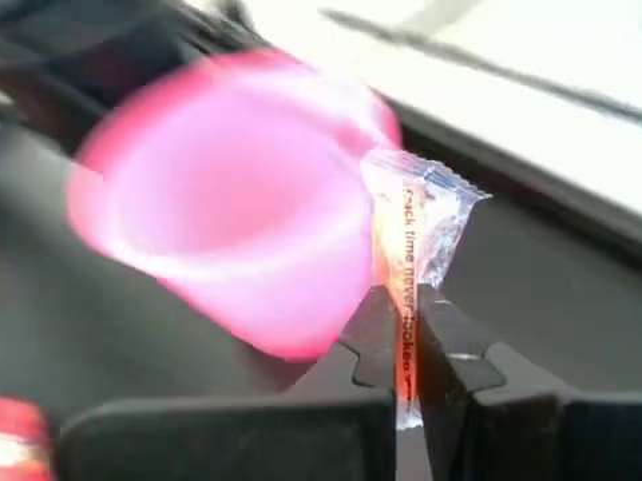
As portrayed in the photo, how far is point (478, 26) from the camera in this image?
2.052 meters

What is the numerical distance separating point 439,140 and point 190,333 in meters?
0.230

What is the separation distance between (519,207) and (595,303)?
85mm

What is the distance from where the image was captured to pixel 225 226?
0.967ft

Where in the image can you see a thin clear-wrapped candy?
(415, 241)

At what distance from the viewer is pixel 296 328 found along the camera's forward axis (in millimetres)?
230

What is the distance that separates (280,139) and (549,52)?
1.952 metres

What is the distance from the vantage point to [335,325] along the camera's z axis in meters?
0.238

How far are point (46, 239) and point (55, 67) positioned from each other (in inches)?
5.88

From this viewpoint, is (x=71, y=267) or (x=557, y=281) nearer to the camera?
(x=557, y=281)

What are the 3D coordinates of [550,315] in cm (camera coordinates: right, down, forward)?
(13.2, 4.4, 24.1)

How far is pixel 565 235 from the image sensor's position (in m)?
0.271

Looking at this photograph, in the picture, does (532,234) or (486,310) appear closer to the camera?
(486,310)

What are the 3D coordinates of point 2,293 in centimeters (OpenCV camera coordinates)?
(-25.0, 4.2, 36.3)

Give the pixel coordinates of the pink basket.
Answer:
(233, 219)

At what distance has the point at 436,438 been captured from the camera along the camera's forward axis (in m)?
0.078

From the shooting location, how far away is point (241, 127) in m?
0.275

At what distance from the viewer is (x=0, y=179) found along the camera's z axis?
473 mm

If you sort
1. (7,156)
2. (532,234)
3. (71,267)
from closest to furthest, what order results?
(532,234) < (71,267) < (7,156)
